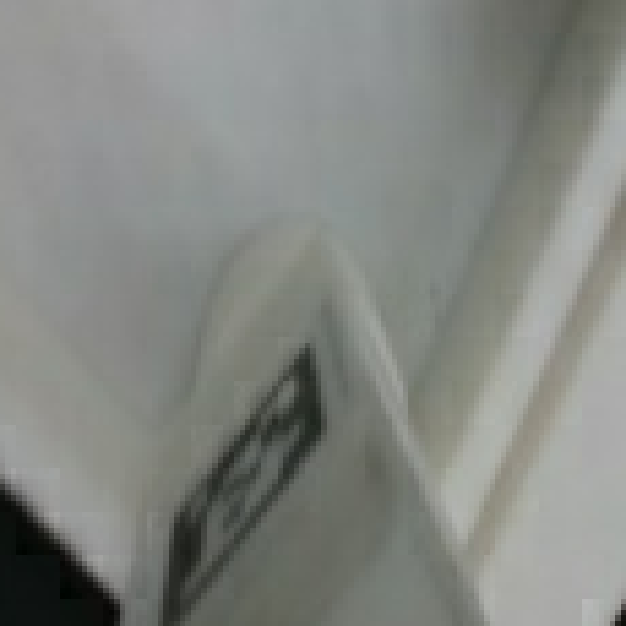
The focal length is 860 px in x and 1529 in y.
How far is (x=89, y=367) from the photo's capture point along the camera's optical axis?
149mm

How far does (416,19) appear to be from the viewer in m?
0.145

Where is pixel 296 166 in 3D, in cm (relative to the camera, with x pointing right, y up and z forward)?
(-0.3, 1.4, 14.7)

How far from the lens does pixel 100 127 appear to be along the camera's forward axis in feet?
0.472

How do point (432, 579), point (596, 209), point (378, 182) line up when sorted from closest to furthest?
point (432, 579) → point (596, 209) → point (378, 182)

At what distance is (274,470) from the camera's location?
3.56 inches

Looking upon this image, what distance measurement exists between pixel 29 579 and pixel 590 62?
109 millimetres

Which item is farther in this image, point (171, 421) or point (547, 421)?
point (171, 421)

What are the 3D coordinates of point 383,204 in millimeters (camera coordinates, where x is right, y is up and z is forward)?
(12, 11, 149)

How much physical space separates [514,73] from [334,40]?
0.031 m

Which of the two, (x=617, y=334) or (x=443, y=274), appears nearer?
(x=617, y=334)

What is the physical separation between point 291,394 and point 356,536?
3.3 centimetres

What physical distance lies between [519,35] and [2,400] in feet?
0.294

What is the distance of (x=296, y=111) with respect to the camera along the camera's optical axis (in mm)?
146

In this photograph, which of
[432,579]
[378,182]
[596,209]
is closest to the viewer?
[432,579]

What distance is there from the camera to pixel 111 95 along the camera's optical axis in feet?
0.470

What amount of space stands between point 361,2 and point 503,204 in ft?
0.103

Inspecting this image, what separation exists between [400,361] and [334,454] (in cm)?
7.4

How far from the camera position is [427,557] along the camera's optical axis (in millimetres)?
63

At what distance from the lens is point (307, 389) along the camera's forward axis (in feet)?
0.317

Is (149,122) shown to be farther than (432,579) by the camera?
Yes

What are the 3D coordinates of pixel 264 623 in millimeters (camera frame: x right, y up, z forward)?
(-4, -15, 72)

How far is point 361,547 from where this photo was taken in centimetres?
6.5
